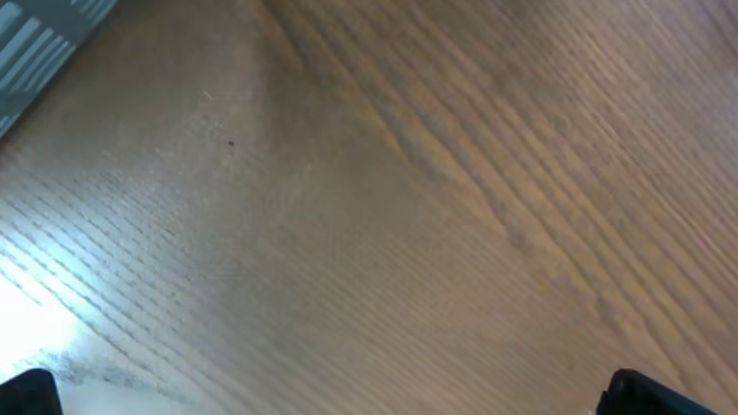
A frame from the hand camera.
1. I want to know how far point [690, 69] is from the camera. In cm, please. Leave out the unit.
37.8
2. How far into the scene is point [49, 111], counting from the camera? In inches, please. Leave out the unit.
10.4
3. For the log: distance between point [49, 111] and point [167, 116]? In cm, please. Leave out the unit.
5.7
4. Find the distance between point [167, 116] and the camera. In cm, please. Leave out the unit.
28.1
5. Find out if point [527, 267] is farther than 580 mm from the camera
No
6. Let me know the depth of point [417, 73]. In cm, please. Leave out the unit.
32.0
